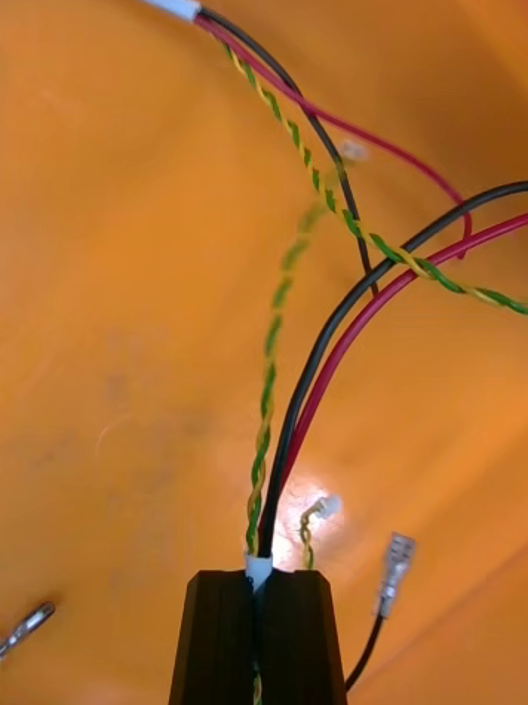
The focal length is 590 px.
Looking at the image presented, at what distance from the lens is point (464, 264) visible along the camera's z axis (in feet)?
0.56

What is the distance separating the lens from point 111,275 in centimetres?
15.7

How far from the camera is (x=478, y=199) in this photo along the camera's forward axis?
0.15 metres

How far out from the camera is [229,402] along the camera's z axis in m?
0.18

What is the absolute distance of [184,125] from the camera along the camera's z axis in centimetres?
14.3

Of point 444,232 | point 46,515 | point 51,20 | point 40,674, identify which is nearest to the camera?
point 51,20

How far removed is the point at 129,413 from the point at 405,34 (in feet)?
0.42

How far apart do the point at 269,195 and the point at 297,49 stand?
3.7cm

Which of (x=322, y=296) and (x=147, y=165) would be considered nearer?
(x=147, y=165)

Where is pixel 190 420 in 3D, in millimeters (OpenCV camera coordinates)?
(-22, 20, 180)

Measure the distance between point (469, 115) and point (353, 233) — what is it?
44 millimetres

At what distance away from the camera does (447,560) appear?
219 millimetres

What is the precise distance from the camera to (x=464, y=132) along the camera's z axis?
0.502 ft

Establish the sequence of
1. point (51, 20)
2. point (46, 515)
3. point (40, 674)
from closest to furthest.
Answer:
point (51, 20) < point (46, 515) < point (40, 674)

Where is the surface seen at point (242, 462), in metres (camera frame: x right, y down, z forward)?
(-0.007, 0.034, 0.189)

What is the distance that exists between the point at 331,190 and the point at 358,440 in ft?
0.27

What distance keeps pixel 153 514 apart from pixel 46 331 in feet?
0.23

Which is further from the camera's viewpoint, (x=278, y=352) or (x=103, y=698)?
(x=103, y=698)

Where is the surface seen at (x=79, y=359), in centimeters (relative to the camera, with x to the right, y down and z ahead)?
(-5.2, 0.2, 16.6)

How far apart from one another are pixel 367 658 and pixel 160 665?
3.07 inches

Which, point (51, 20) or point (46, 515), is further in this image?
point (46, 515)

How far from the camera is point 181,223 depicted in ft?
0.50

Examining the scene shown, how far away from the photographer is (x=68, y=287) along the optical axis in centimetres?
15.7
